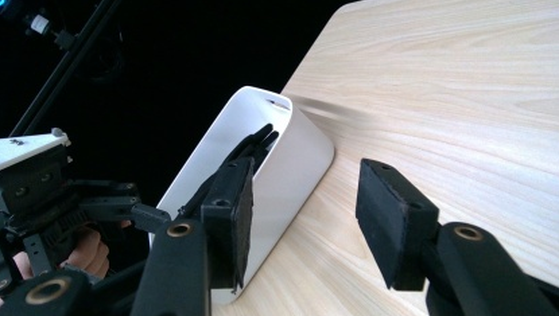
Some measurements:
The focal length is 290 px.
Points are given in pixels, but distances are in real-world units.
If I drew a straight line from the spot at column 195, row 235 to the spot at column 84, row 35, how long would it be?
about 97.0 centimetres

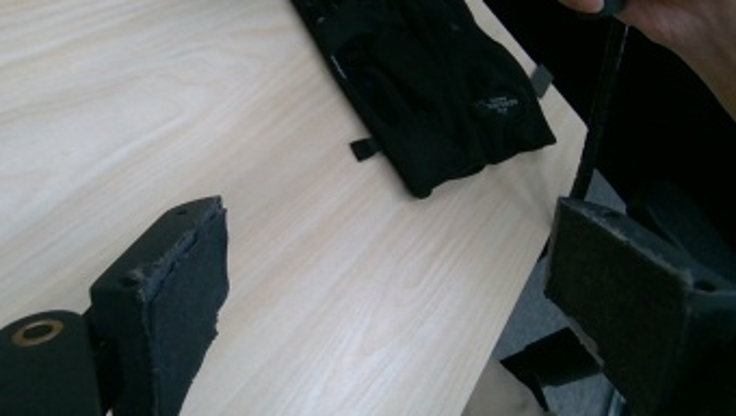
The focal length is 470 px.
If I drew a straight line from the spot at column 11, row 48 to the spot at column 596, row 263, how long would it be?
about 25.8 centimetres

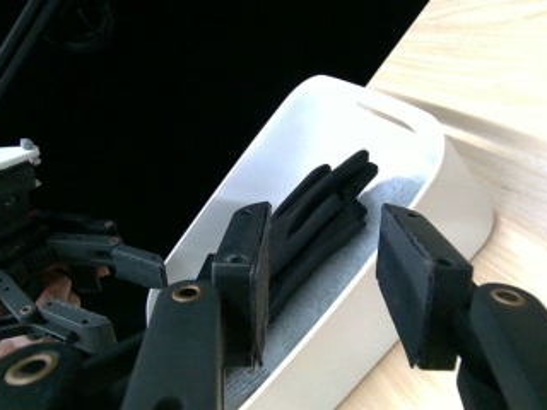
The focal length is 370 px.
If I drew a straight line from the spot at column 219, row 154 to the spot at column 14, row 250, how long would it be?
about 77.6 centimetres

